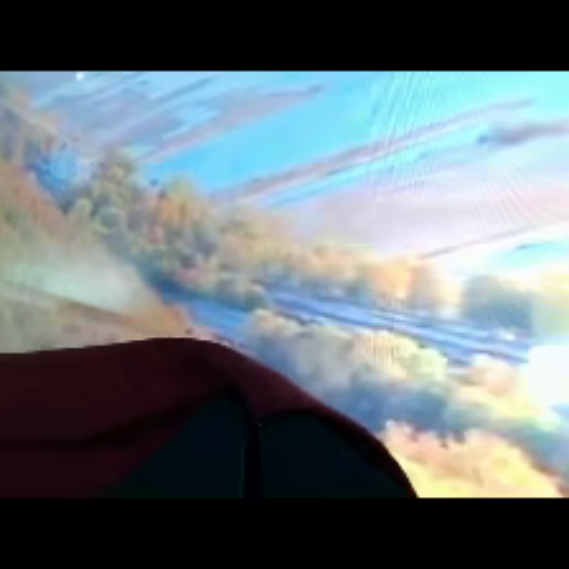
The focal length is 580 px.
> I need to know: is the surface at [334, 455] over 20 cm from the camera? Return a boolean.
false
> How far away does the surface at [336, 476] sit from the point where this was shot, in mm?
Maybe 129 mm.
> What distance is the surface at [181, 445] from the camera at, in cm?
Maybe 14.0 cm.
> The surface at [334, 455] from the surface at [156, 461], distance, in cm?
The distance is about 4.1 cm.
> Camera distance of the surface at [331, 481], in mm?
Roughly 127 mm.
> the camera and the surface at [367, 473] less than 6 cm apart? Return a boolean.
false
